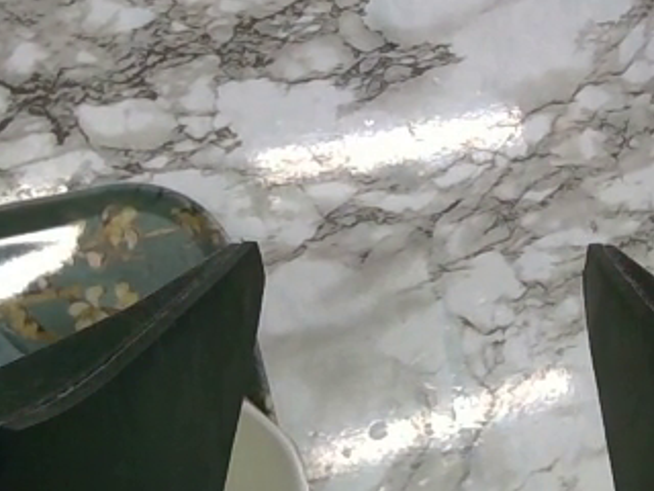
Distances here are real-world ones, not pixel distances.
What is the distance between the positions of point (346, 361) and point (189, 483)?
0.898ft

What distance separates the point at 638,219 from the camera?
0.435 m

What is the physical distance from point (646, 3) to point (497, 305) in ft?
0.660

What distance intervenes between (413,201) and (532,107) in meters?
0.087

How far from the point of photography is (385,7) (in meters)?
0.395

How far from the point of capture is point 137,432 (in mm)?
100

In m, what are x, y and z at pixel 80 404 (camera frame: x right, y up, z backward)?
(-0.024, -0.015, -0.086)

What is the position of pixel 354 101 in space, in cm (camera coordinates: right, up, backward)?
(1.4, 7.1, -39.1)

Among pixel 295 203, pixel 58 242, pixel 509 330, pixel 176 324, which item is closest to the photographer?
pixel 176 324

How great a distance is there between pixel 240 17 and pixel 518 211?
17.1cm

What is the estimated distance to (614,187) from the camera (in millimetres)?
431

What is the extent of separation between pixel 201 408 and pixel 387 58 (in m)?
0.301

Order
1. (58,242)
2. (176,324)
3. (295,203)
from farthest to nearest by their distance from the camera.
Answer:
(295,203) → (58,242) → (176,324)

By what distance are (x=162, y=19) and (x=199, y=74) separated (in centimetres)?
2.9

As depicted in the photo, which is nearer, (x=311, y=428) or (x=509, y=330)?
(x=311, y=428)

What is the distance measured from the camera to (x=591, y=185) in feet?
1.403

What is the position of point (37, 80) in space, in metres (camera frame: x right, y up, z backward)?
(-0.121, 0.070, -0.354)

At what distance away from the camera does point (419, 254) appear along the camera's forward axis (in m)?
0.400

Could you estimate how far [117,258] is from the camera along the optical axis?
1.178ft

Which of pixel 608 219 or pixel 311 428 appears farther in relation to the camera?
pixel 608 219

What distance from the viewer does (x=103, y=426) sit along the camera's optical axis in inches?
3.59

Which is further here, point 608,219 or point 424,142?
point 608,219

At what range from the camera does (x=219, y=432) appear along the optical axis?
132 mm
